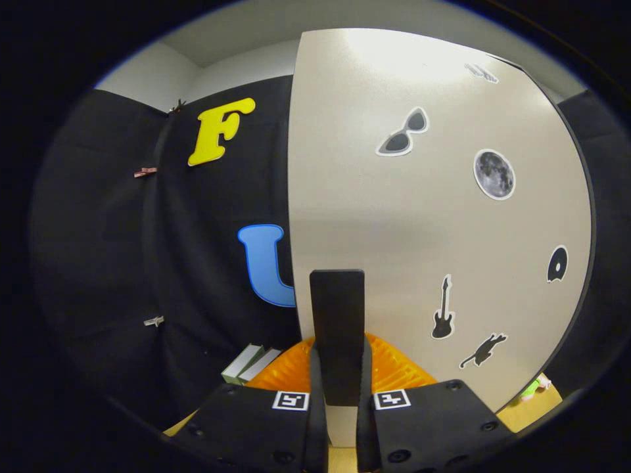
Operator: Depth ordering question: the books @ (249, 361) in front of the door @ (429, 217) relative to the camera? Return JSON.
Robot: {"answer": false}
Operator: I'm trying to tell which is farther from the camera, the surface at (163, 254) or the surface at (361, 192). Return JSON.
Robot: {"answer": "surface at (163, 254)"}
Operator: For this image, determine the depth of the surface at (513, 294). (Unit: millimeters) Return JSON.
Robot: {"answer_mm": 113}
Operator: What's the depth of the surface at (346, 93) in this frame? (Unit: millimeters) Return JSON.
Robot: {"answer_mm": 137}
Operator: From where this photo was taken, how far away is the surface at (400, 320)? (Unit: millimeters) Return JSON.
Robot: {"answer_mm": 136}
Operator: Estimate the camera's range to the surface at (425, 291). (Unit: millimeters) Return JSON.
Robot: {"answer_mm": 132}
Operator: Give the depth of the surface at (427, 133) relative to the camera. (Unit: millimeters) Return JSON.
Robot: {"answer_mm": 126}
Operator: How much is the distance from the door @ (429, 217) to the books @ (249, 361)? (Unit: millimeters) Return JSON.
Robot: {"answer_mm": 532}
